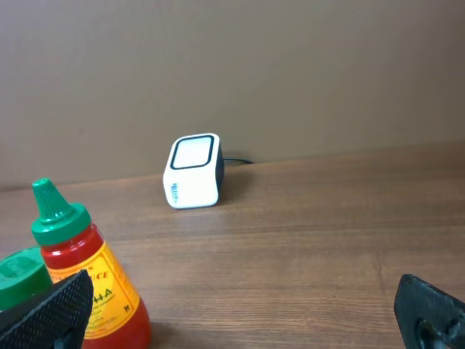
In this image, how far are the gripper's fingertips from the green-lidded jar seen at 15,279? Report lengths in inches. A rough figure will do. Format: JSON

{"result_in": 12}

